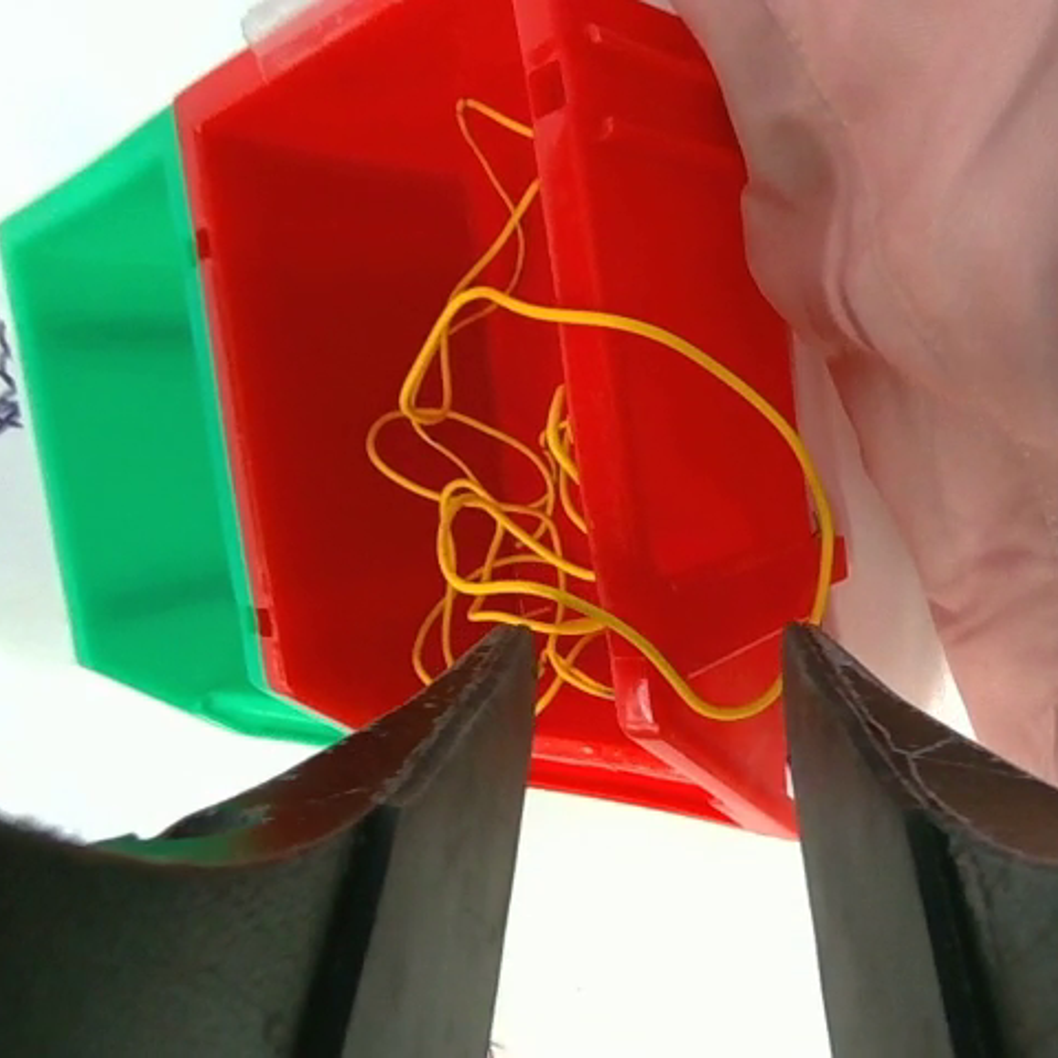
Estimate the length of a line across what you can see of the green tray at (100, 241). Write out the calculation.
True span ≈ 17.7 cm
Opposite edges: (69, 181), (217, 721)
Span in pixels = √((217 - 69)² + (721 - 181)²) = 560 px
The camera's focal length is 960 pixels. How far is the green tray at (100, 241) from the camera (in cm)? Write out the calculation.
Distance = focal length × true span / span in pixels = 960 × 17.7 / 560 = 30.3 cm
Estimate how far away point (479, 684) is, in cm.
11.4
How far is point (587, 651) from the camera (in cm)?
23.4
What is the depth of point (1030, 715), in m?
0.176
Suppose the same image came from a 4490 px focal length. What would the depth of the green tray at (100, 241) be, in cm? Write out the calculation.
Distance = focal length × true span / span in pixels = 4490 × 17.7 / 560 = 141.9 cm
